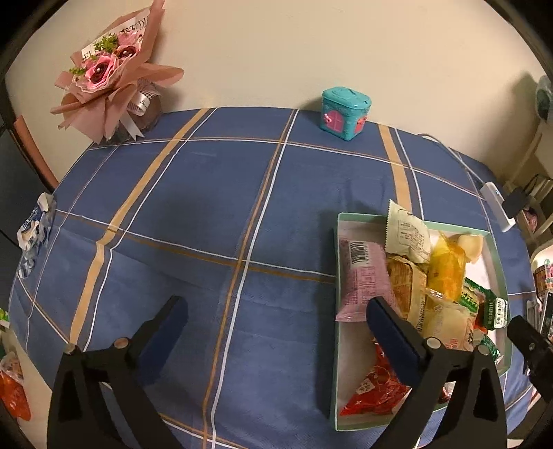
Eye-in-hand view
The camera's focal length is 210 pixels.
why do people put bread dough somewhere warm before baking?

Warmth helps the yeast work faster so the dough rises.

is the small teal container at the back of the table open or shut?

Shut, lid on.

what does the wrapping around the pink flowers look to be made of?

It looks like paper or a thin paper-like sheet.

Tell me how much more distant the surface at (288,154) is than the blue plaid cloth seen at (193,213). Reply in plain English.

The surface at (288,154) is farther by 2.3 in.

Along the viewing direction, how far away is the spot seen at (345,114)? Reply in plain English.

I'd say 12.4 in.

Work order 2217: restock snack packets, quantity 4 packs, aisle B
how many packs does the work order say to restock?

The work order says 4 packs.

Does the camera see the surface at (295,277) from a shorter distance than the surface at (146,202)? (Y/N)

Y

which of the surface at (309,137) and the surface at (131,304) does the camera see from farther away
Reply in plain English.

I'd go with the surface at (309,137).

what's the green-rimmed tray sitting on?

It's sitting on the table with the blue plaid cover.

